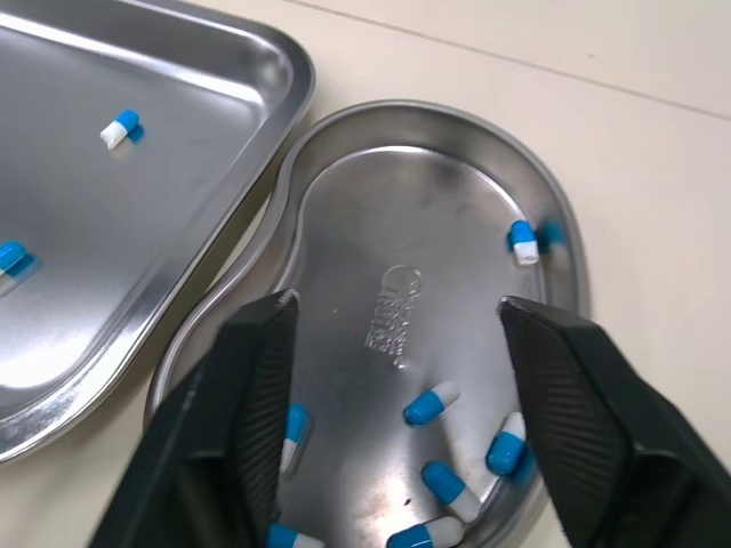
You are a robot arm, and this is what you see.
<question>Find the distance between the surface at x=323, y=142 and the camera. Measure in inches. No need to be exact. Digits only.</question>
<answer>7</answer>
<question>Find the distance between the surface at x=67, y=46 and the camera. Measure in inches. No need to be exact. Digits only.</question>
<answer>9</answer>
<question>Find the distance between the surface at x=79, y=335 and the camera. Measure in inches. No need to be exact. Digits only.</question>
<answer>6</answer>
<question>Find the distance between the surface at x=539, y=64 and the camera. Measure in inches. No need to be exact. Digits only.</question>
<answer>10</answer>
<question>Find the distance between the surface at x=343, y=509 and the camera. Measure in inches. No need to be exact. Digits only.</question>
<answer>5</answer>
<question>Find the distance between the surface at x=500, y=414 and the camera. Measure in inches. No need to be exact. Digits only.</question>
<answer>6</answer>
